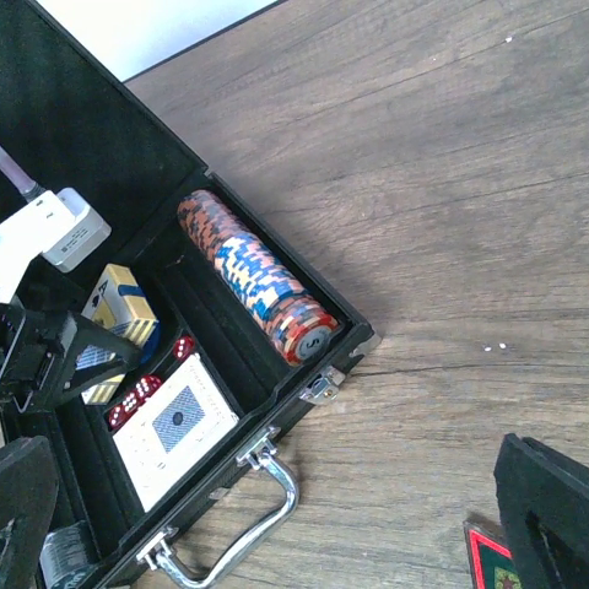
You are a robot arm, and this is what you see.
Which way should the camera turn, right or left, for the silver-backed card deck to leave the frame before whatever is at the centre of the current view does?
Right
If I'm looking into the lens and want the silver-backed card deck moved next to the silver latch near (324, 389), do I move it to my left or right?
Left
